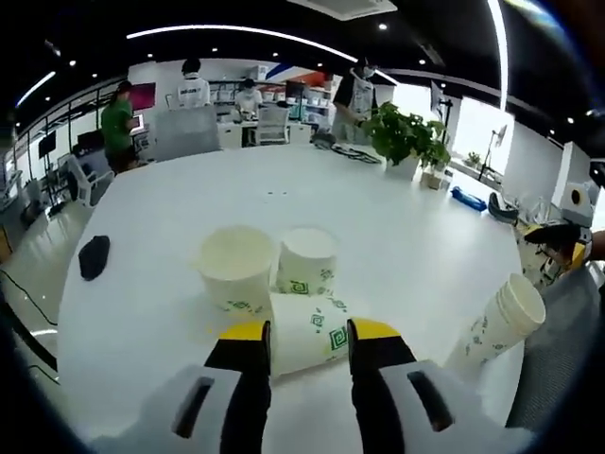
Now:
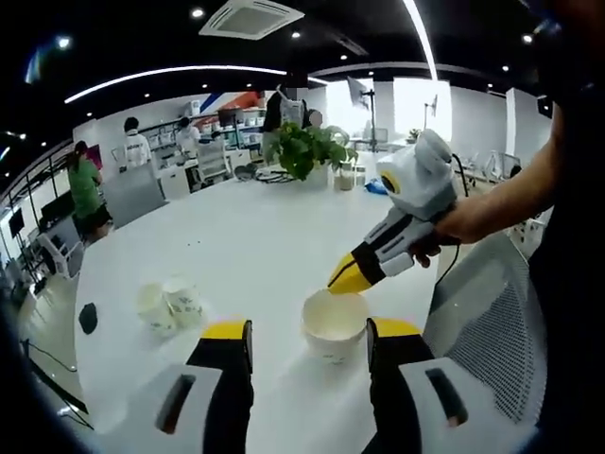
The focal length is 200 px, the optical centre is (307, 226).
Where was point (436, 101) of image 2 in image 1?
[504, 131]
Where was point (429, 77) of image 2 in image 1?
[498, 105]
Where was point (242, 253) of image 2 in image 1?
[351, 221]
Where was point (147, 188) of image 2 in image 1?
[203, 130]
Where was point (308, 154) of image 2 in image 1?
[411, 140]
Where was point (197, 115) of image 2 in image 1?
[262, 81]
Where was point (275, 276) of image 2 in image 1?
[402, 258]
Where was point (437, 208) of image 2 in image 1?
out of view
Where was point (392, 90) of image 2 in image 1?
[459, 108]
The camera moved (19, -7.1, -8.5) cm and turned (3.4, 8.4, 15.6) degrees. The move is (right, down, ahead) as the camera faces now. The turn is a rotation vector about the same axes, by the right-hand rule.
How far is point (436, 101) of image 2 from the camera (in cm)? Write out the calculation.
In image 1: (504, 131)
Lens distortion: too large to triangulate
Depth by eye ≈ 195.1 cm
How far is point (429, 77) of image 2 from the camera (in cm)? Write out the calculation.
In image 1: (498, 105)
Lens distortion: too large to triangulate
Depth by eye ≈ 329.9 cm
